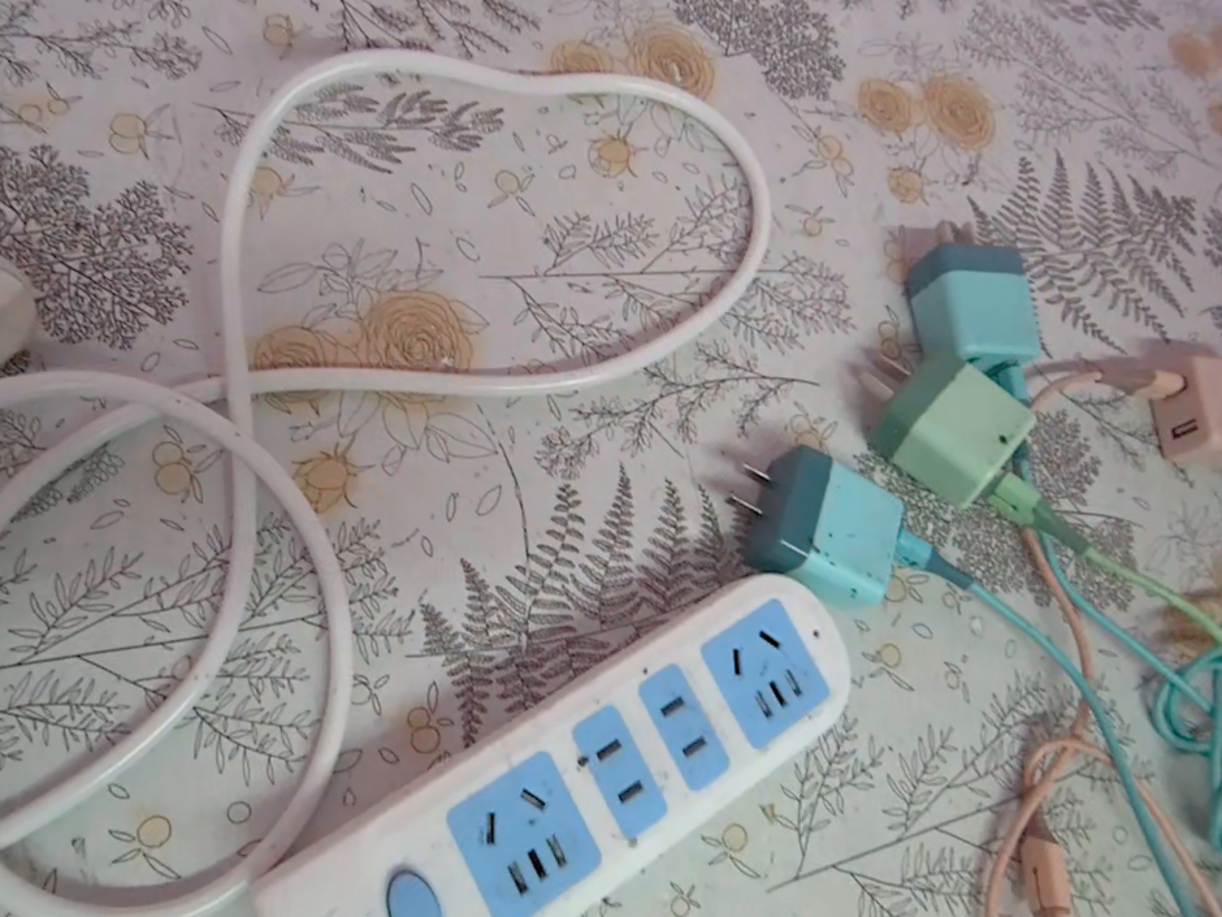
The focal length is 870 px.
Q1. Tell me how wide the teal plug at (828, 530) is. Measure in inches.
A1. 2.0 inches

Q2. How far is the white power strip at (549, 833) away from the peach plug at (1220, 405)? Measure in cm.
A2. 31.9 centimeters

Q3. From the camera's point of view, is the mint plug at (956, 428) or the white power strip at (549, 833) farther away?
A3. the mint plug

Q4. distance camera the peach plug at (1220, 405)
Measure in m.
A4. 0.356 meters

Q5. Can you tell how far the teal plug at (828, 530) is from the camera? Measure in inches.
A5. 11.5 inches

